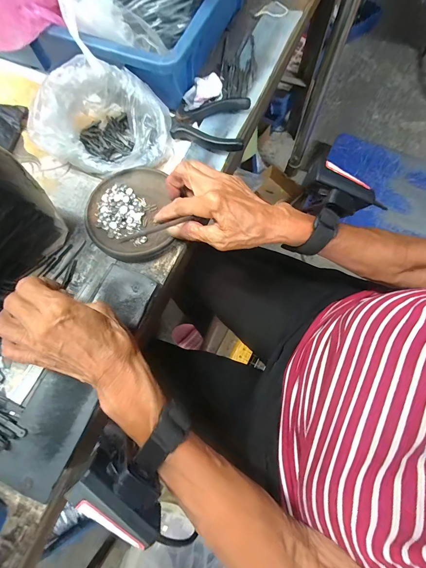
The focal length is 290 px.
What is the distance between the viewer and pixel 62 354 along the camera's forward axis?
0.22 metres

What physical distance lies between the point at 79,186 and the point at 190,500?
348mm

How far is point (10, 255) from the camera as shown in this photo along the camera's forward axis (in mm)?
310

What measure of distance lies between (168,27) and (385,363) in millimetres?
451

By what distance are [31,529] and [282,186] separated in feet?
3.63

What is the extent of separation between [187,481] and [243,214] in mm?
231

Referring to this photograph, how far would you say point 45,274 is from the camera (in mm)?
315

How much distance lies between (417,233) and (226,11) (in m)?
0.81

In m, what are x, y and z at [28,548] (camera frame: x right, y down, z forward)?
(-0.155, 0.223, 0.244)

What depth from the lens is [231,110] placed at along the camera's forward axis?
0.37 metres

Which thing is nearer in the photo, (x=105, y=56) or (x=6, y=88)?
(x=105, y=56)

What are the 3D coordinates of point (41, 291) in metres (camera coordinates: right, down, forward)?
(-0.131, 0.006, 0.222)

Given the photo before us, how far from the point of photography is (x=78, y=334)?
0.715 ft

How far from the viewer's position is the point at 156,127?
356 mm

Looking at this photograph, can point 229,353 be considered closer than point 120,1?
No

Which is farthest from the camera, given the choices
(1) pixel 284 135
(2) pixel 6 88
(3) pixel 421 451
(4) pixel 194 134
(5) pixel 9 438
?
(1) pixel 284 135

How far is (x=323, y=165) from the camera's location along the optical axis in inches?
11.58

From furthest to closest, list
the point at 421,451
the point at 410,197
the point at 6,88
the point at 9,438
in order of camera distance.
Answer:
the point at 410,197 > the point at 6,88 > the point at 9,438 > the point at 421,451

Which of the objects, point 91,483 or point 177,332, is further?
point 177,332

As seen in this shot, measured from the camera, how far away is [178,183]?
1.015ft

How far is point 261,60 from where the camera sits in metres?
0.41

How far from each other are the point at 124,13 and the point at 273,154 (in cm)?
89.6

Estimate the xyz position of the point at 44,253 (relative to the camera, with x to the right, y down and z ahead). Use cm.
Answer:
(-18.8, -3.4, 32.2)
